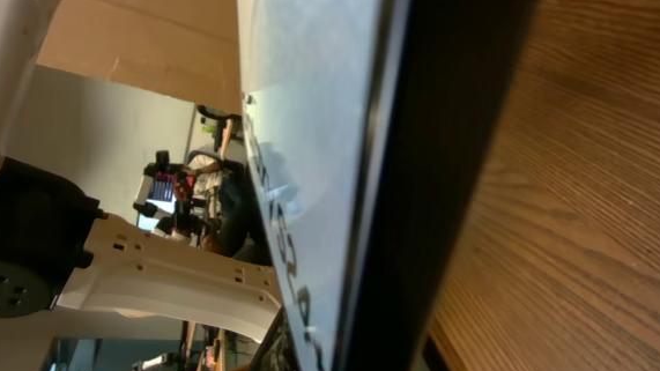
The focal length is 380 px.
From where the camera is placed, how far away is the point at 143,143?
3.664 m

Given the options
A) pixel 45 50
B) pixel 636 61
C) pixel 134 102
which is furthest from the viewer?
pixel 134 102

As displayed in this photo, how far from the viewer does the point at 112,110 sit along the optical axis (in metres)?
3.545

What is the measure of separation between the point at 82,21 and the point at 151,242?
2.071ft

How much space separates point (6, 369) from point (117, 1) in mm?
4431

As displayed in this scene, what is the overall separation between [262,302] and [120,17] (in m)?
0.683

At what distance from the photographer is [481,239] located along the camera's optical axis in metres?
0.380

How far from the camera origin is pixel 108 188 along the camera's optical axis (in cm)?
365.3

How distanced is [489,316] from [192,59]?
0.734 metres

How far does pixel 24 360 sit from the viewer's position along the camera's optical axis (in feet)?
11.716

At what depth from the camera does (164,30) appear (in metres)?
0.762

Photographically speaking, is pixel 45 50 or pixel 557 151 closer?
pixel 557 151

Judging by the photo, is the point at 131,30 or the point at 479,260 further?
the point at 131,30

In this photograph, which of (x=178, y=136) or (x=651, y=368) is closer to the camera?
(x=651, y=368)

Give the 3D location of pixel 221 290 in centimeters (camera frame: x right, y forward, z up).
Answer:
(-9.8, 33.4, -9.4)

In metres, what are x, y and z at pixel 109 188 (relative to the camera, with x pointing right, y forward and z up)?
(-2.188, 3.653, -0.035)

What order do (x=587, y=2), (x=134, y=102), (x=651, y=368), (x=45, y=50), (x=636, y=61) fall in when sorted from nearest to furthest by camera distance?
(x=651, y=368) < (x=636, y=61) < (x=587, y=2) < (x=45, y=50) < (x=134, y=102)

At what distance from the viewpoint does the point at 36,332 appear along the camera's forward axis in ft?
11.782

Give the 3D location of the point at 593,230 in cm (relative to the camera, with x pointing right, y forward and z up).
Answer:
(19.6, 28.2, -3.4)

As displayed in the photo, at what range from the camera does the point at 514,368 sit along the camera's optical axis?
0.320 meters

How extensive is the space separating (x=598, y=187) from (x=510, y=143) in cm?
9.8

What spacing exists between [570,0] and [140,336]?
4513 mm

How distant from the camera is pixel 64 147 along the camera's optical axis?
3487 mm
